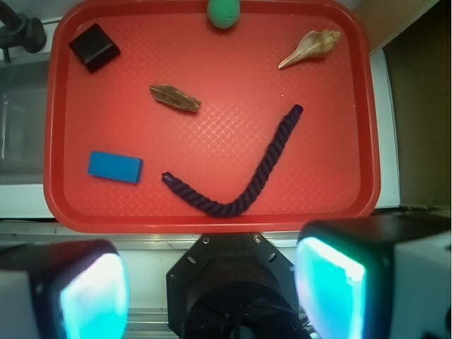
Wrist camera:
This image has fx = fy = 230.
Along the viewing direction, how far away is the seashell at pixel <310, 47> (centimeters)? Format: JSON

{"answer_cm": 30.3}

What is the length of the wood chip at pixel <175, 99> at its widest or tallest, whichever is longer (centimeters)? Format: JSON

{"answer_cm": 6.8}

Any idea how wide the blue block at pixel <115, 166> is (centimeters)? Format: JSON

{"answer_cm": 3.2}

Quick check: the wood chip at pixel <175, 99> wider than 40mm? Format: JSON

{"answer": false}

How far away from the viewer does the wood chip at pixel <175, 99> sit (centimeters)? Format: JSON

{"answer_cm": 29.7}

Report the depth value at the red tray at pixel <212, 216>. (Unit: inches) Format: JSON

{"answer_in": 11.6}

